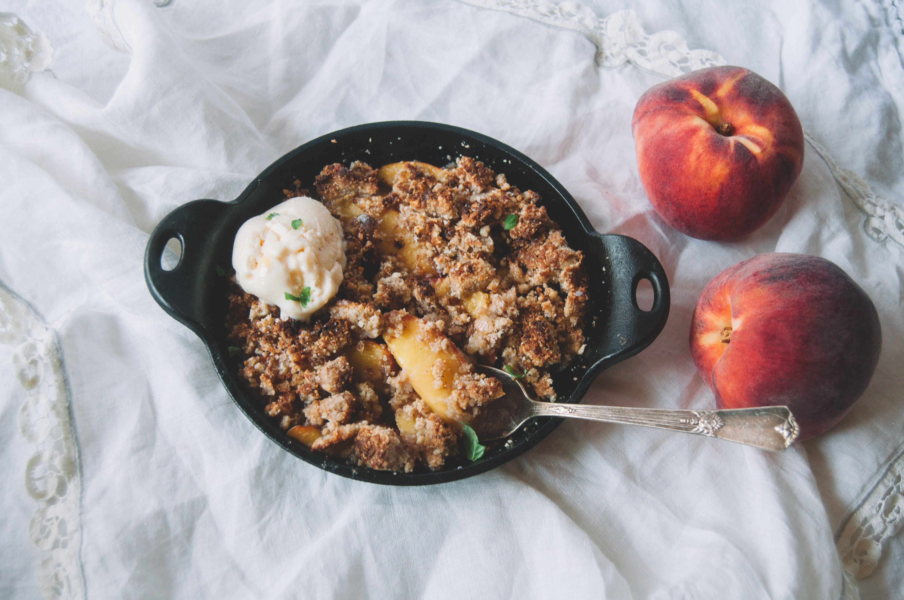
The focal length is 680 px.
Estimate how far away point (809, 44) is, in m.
0.391
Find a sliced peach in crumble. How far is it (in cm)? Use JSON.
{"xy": [438, 370], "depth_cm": 26.8}
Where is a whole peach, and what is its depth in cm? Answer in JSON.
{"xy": [786, 338], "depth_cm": 27.5}
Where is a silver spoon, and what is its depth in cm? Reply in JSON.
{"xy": [699, 423], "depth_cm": 26.2}
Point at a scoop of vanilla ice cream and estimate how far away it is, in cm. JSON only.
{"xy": [291, 257], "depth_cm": 27.5}
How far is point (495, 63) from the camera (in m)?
0.386
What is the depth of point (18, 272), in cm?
30.5
